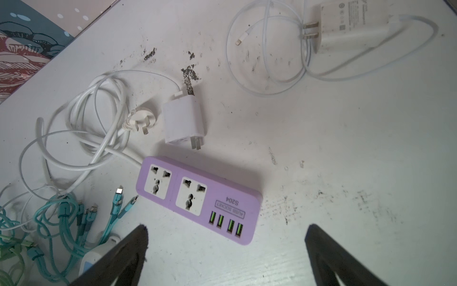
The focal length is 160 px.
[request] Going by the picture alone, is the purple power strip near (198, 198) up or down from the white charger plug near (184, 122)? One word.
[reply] down
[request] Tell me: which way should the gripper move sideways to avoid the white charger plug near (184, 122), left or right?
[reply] right
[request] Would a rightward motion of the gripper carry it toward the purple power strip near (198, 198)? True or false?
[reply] false
